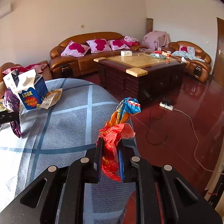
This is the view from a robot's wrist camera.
Checking: how far is the red-and-orange wrapper near (114, 136) from my camera right now?
(1) 9.8 centimeters
(2) 19.5 centimeters
Answer:
1
Checking: how far is pixel (148, 54) from my camera right now?
(1) 353.2 centimeters
(2) 223.2 centimeters
(3) 141.0 centimeters
Answer:
3
Checking: how far is pixel (107, 182) from my camera right now?
(1) 11.4 centimeters
(2) 5.7 centimeters
Answer:
1
Checking: how far is pixel (149, 151) from my camera right now?
(1) 151.9 centimeters
(2) 77.6 centimeters
Answer:
2
Checking: how far is pixel (81, 134) from my camera right now?
(1) 4.4 centimeters
(2) 7.1 centimeters
(3) 18.0 centimeters
(4) 11.3 centimeters
Answer:
3
Checking: how far is pixel (77, 128) from my camera right now?
(1) 9.8 centimeters
(2) 7.0 centimeters
(3) 13.7 centimeters
(4) 19.3 centimeters
Answer:
4
Tell me whether pixel (182, 66) is closer to the camera than pixel (87, 131).
(1) No
(2) Yes
Answer:
1
Between the red-and-orange wrapper near (114, 136) and pixel (81, 134), what's the distance?
(1) 6.6 centimeters
(2) 10.1 centimeters
(3) 15.4 centimeters
Answer:
2
